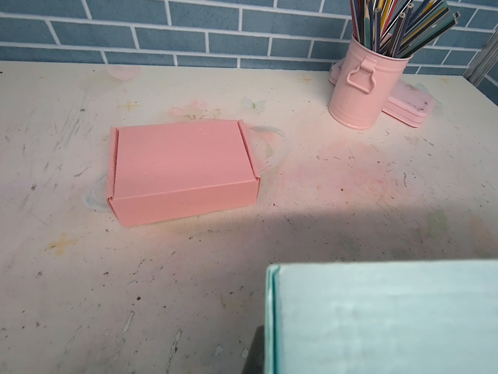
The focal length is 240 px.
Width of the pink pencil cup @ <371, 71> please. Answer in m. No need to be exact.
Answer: 0.08 m.
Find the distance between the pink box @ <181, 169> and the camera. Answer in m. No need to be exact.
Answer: 0.26 m.
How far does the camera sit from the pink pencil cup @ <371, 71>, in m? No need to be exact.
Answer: 0.35 m.
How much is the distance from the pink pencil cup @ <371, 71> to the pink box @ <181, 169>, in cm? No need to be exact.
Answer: 30 cm.
